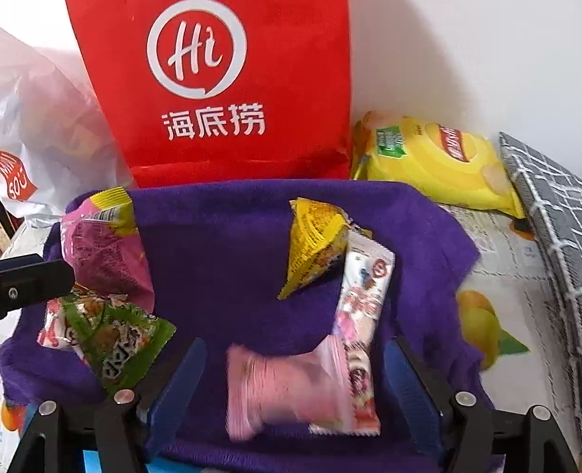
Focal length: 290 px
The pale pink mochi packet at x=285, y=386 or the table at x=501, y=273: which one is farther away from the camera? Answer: The table.
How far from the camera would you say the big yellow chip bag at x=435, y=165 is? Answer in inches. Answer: 9.4 in.
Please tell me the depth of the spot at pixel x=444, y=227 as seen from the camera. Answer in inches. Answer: 7.8 in.
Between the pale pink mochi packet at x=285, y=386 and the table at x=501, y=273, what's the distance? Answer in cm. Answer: 19.4 cm.
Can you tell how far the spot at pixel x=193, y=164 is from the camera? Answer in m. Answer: 0.252 m.
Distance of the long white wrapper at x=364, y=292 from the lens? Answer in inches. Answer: 6.5 in.
